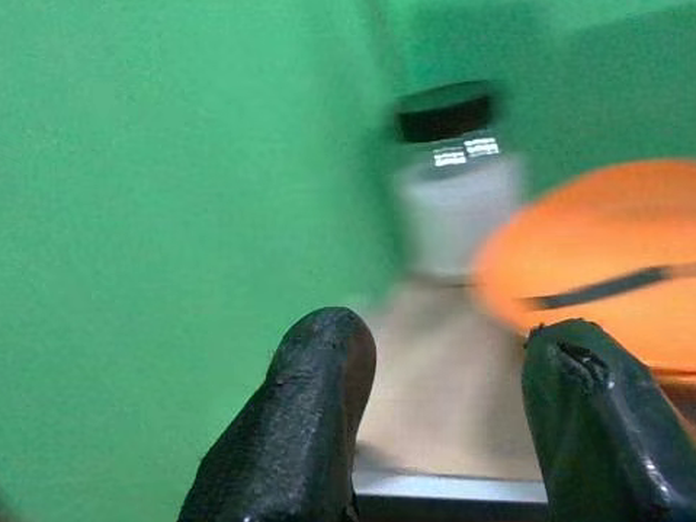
I need to know: is the point at [320, 319] over 0.2 m from the camera?
[A] No
[B] Yes
Answer: A
Can you tell how far the point at [449, 388] is from the camera?
[A] 0.380 m
[B] 0.761 m
Answer: A
What's the as-the-crow-flies distance from the point at [320, 319] to the point at [223, 5]?
[A] 0.530 m
[B] 0.348 m
Answer: B
closer to camera: the point at [413, 89] or the point at [471, 518]?
[A] the point at [413, 89]
[B] the point at [471, 518]
Answer: B
I'm trying to figure out how much farther back the point at [391, 300] is than the point at [223, 5]. Any idea?
[A] 0.221 m
[B] 0.039 m
[C] 0.124 m
[D] 0.069 m
Answer: C
